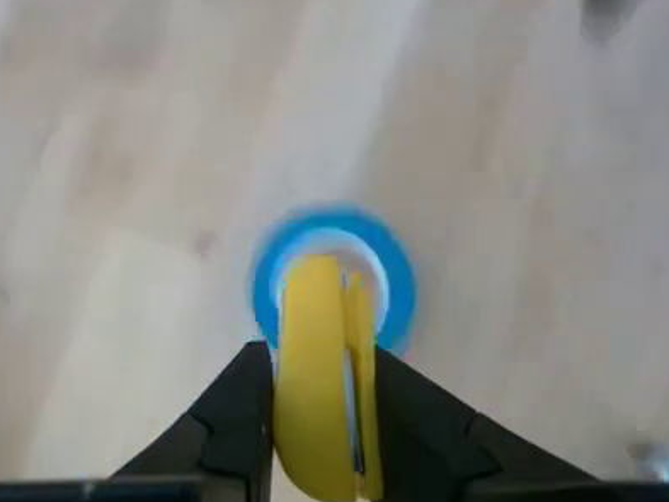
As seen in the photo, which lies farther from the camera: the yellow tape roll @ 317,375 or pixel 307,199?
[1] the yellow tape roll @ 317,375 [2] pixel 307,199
2
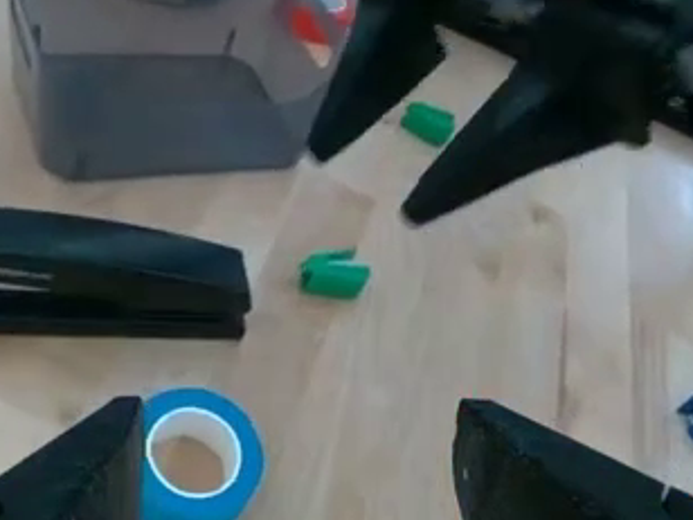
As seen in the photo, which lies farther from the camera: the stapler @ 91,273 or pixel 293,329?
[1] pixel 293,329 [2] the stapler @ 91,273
1
